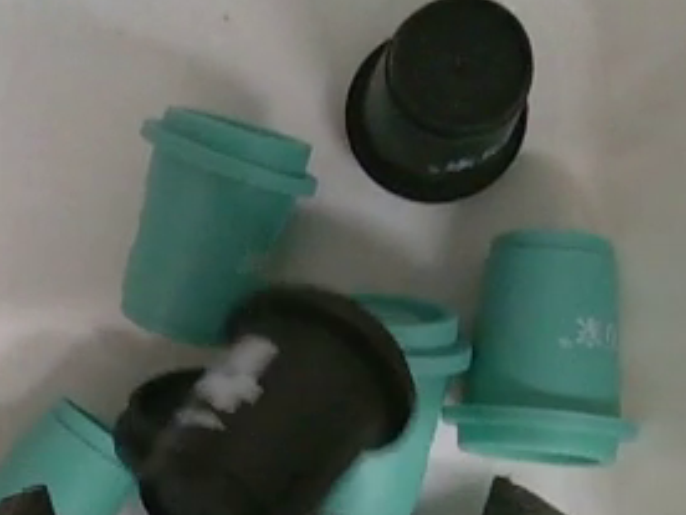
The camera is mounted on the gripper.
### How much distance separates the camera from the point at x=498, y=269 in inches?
Approximately 7.7 inches.

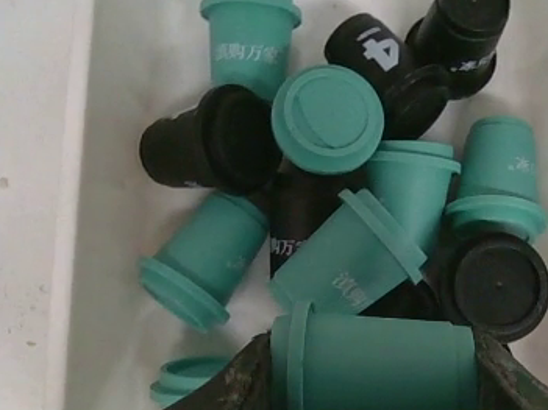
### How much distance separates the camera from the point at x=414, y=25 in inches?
Approximately 9.3 inches.

